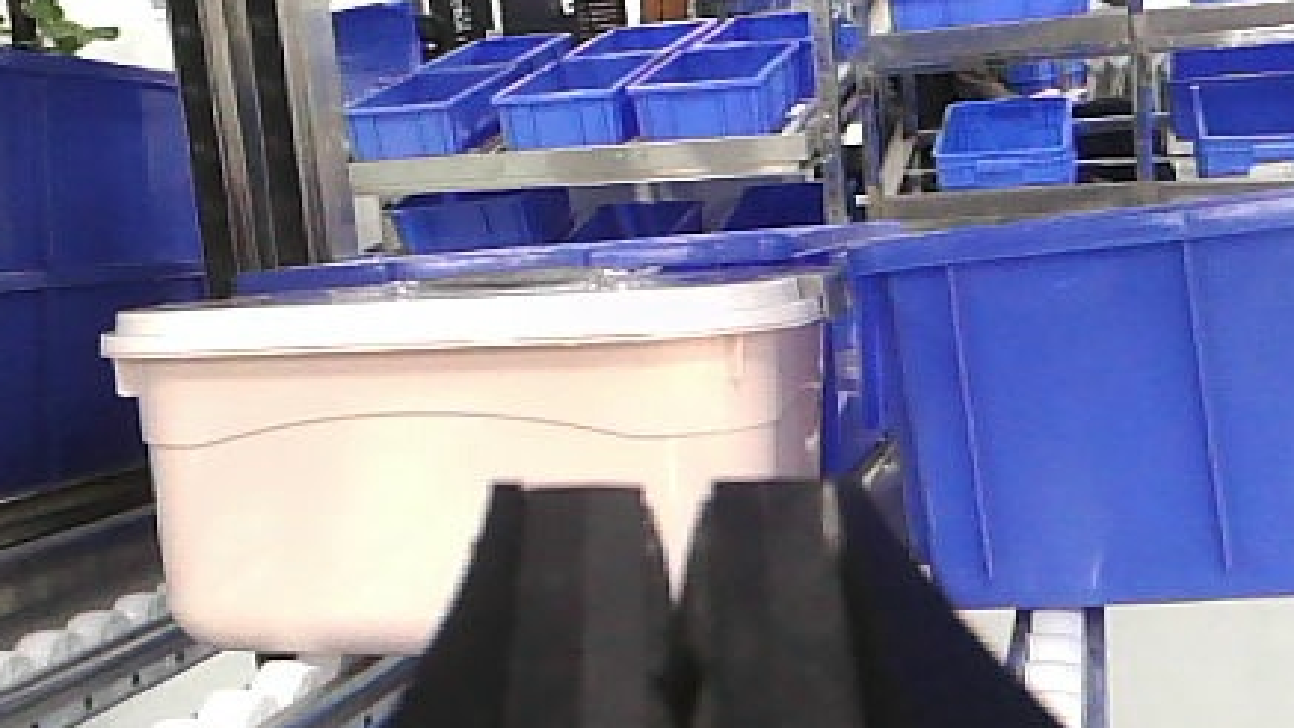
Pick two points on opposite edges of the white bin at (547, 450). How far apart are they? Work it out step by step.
True span ~ 29.1 cm
Endpoints: (158, 496), (822, 418)
Span in the image = sqrt((822 - 158)**2 + (496 - 418)**2) = 669 px
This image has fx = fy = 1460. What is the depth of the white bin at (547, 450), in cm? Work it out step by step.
Depth = focal length * true span / span in the image = 1460 * 29.1 / 669 = 63.5 cm
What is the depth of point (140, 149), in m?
1.144
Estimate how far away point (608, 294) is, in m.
0.571
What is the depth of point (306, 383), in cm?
60.8
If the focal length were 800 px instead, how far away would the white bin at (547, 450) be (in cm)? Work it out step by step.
Depth = focal length * true span / span in the image = 800 * 29.1 / 669 = 34.8 cm
